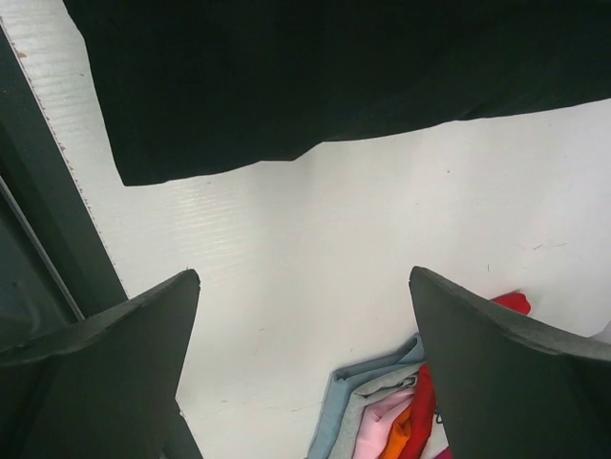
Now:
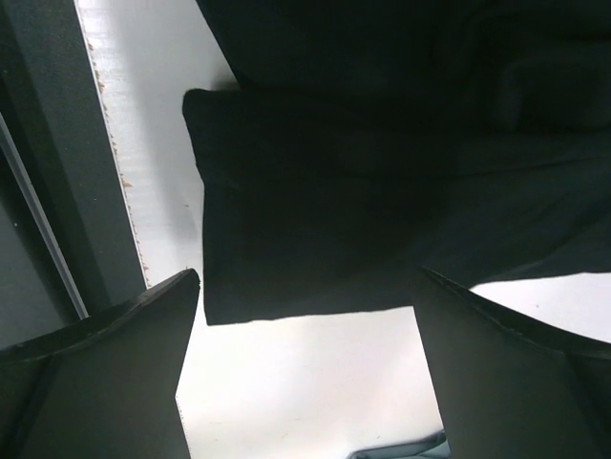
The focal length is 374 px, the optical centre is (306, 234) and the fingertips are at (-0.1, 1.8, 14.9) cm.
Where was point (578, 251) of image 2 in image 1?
[443, 90]
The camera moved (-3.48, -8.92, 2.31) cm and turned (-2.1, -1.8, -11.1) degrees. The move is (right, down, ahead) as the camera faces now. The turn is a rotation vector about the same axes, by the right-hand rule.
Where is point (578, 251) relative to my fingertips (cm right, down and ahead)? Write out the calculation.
Match in image 1: (443, 90)
Lens distortion: small
Without the rotation = (443, 90) rotated by (2.1, 1.8, 11.1) degrees = (486, 103)
Disparity in y = 103 - 251 = -148 px
Pixels from centre = 103 - 234 = -131 px
Depth = (focal length · move down - pixels from centre · move ahead) / disparity = (374 · (-8.92) - (-131) · 2.31) / (-148) = (-3336.08 - (-302.61)) / (-148) = -3033.47 / (-148) = 20.5 cm
Right of the camera ≈ 15.1 cm
Down from the camera ≈ 1.0 cm
Offset = (right, down, depth) - fingertips = (15.1, 1.0, 20.5) - (-0.1, 1.8, 14.9) = (15.2, -0.8, 5.6) cm
If I closed now, would that point be between the fingertips? no
